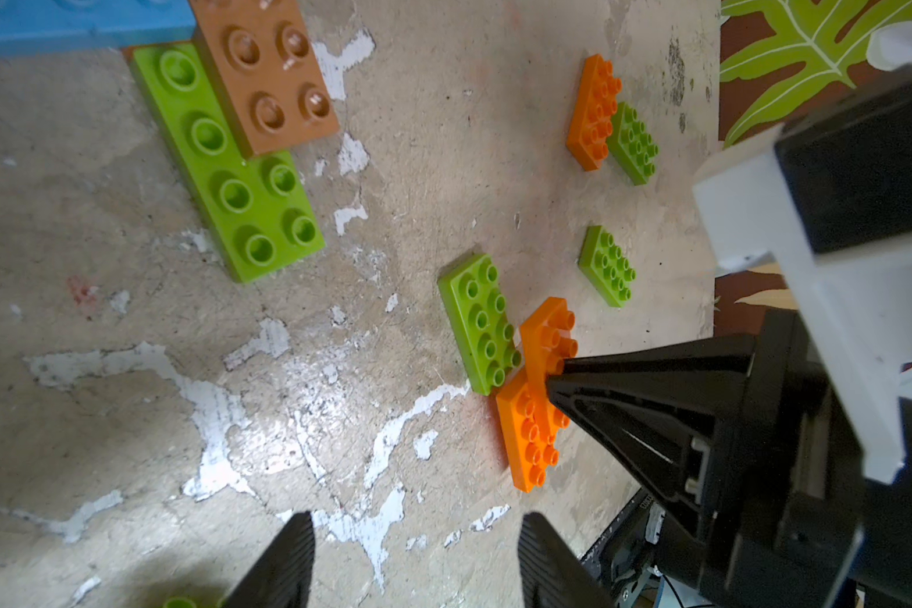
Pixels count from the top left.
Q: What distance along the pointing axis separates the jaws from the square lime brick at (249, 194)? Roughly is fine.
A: 6 centimeters
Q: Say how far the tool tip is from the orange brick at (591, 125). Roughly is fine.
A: 26 centimeters
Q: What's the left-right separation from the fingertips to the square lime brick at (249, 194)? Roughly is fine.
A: left 5 centimeters
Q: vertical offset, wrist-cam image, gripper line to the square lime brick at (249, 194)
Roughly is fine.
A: up 7 centimeters
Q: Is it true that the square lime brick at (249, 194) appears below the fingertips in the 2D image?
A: no
